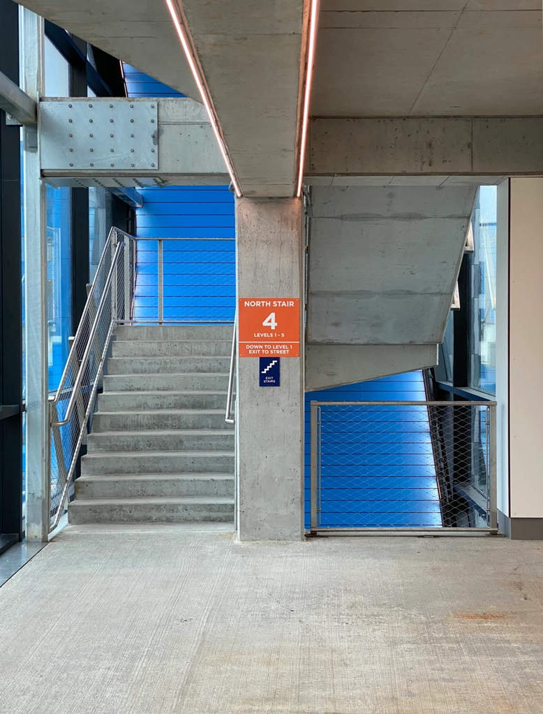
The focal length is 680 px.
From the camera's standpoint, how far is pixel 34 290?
16.1 feet

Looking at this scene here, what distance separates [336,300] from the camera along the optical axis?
684 cm

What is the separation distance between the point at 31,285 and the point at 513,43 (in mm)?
3486

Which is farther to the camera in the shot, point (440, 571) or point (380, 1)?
point (440, 571)

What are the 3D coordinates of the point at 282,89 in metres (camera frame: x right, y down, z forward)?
(0.04, -0.98, 2.48)

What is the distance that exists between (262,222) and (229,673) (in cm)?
309

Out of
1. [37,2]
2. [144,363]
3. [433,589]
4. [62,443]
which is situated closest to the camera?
[37,2]

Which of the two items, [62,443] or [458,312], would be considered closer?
[62,443]

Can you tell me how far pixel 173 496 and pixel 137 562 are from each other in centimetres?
132

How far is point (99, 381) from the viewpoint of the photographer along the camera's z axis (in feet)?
22.6

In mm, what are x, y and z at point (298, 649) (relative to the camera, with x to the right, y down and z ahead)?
(129, 1401, 3234)

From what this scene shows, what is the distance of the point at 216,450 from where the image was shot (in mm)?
6176

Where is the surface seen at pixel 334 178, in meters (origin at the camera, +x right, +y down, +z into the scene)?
(0.46, -1.30, 4.94)

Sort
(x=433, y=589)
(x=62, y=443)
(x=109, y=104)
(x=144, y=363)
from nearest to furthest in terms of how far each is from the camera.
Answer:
1. (x=433, y=589)
2. (x=109, y=104)
3. (x=62, y=443)
4. (x=144, y=363)

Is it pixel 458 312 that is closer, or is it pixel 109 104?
pixel 109 104

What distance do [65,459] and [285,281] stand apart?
2.76 metres

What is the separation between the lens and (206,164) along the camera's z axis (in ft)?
16.0

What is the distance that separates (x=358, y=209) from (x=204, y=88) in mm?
3493

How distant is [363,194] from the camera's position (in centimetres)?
573

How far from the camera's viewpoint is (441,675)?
296cm

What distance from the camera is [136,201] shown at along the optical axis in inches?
357

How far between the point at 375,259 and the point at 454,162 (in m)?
1.63

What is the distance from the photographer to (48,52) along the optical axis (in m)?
6.40
